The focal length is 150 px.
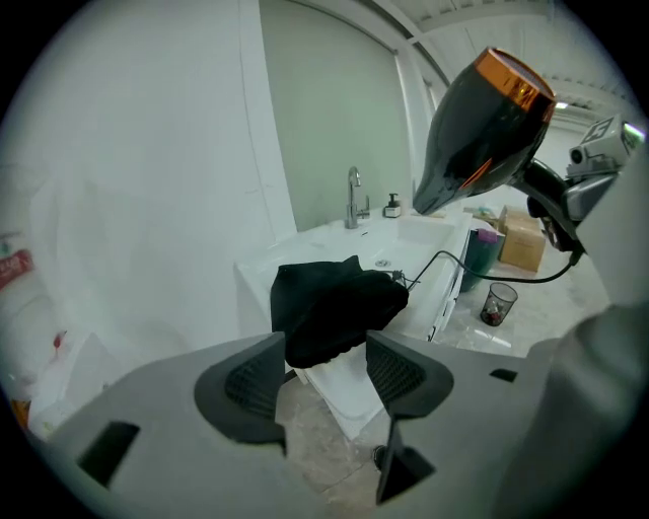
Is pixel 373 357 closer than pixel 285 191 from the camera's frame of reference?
Yes

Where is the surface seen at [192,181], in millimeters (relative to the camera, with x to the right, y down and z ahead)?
(-379, -220, 337)

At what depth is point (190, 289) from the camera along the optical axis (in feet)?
1.303

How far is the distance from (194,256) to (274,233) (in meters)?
0.274

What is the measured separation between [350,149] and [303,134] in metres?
0.316

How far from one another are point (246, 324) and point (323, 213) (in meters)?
0.640

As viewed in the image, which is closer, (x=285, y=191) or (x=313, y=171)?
(x=285, y=191)

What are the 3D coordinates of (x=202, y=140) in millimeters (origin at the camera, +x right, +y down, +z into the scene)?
(-357, -347, 314)

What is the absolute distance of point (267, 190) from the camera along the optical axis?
47.5 cm

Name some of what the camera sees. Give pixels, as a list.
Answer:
- bag (331, 308)

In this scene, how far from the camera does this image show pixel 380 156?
3.181 feet

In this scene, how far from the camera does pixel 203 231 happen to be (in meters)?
0.392

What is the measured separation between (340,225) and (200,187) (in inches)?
21.69

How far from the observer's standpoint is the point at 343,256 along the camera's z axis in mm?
587

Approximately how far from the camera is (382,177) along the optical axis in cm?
102.8

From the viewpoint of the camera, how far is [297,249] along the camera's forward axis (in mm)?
544

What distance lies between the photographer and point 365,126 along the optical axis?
81.8 centimetres

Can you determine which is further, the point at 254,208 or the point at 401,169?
the point at 401,169
